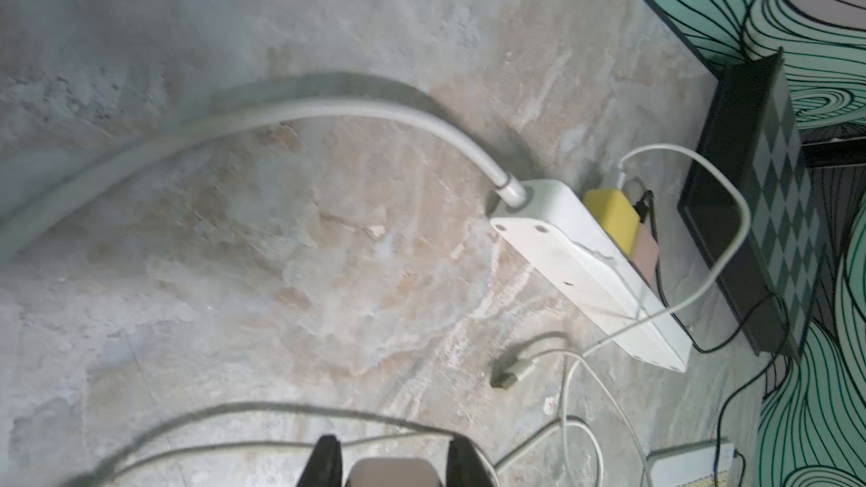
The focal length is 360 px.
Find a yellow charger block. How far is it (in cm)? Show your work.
Position in the image: (606, 203)
Opposite edges: (596, 189), (634, 239)
Size in the image = √((634 − 596)² + (239 − 189)²) = 63 px
Actual size ≈ 4.4 cm
Depth = focal length × actual size ÷ size in the image = 360 × 4.4 ÷ 63 = 25.1 cm
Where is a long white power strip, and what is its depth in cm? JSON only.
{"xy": [550, 230], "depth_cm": 18.8}
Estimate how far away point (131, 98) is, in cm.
12.5
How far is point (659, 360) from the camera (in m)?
0.29
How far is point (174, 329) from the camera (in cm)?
13.5
